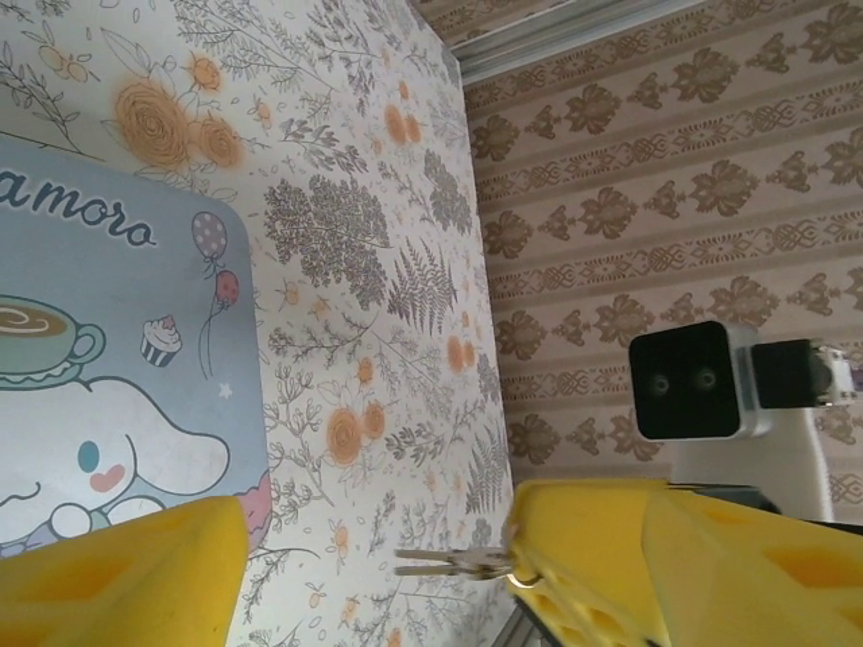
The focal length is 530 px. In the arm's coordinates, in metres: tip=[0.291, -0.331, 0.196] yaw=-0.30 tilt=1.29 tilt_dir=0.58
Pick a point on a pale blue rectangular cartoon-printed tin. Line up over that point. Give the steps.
Pale blue rectangular cartoon-printed tin: at (132, 418)
Where the gripper would land: (81, 524)
Offset right in the picture ≈ 0.007 m
Offset up in the picture ≈ 0.029 m
Picture right, in the arm's axes = (cos(yaw), sin(yaw)) = (cos(-0.30), sin(-0.30)) = (0.955, -0.296)
Picture up, in the arm's axes = (-sin(yaw), cos(yaw)) = (0.296, 0.955)
Move = offset right × picture right + offset up × picture up = 0.007 × (0.955, -0.296) + 0.029 × (0.296, 0.955) = (0.015, 0.026) m
Target = tip + move = (0.291, -0.331) + (0.015, 0.026) = (0.306, -0.305) m
Distance to move = √(0.015² + 0.026²) = 0.030 m
Already lined up (within 0.02 m)? 0.030 ≥ 0.02, so no
